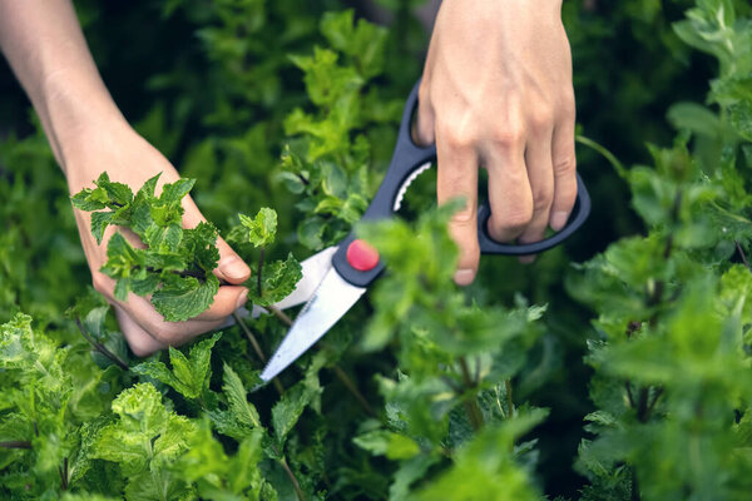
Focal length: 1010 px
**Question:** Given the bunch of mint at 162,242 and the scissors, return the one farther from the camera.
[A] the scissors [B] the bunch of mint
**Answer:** [A] the scissors

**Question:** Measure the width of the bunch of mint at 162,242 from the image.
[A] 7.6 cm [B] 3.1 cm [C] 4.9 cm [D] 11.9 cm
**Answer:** [A] 7.6 cm

